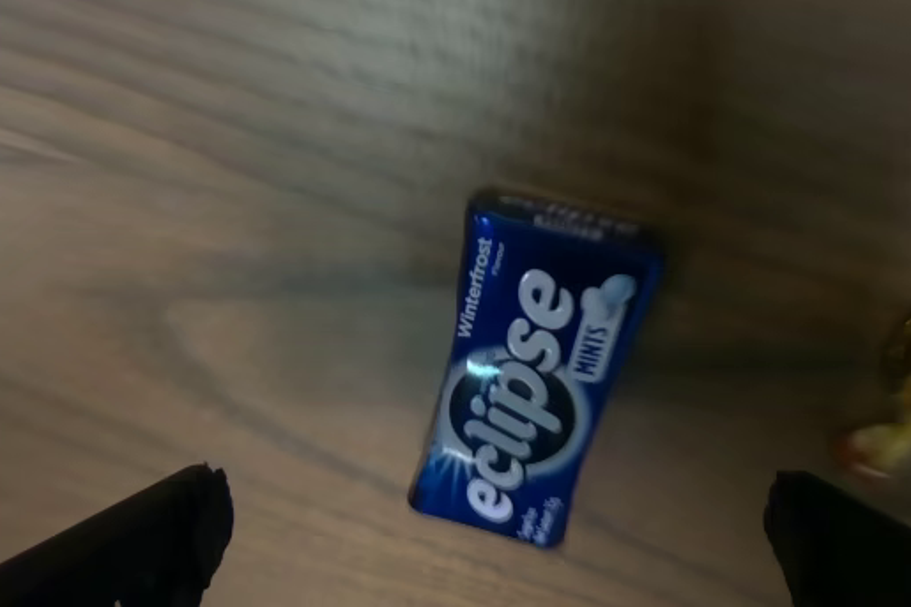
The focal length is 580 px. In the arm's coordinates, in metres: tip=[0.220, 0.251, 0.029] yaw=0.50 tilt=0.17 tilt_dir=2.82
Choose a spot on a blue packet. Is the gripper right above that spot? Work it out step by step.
Blue packet: pixel (561, 264)
Spot straight below the gripper: (525, 379)
Error right in the image: about 0.007 m
Error up in the image: about 0.027 m
Image right, in the arm's axes = (cos(yaw), sin(yaw)) = (cos(0.50), sin(0.50)) = (0.878, 0.479)
Image up, in the arm's axes = (-sin(yaw), cos(yaw)) = (-0.479, 0.878)
Move = error right * image right + error up * image up = 0.007 * (0.878, 0.479) + 0.027 * (-0.479, 0.878) = (-0.007, 0.027) m
New position = tip + move = (0.220, 0.251) + (-0.007, 0.027) = (0.213, 0.278) m
Distance to move = sqrt((-0.007)^2 + 0.027^2) = 0.028 m
Lined up (within 0.02 m)? 0.028 >= 0.02, so no
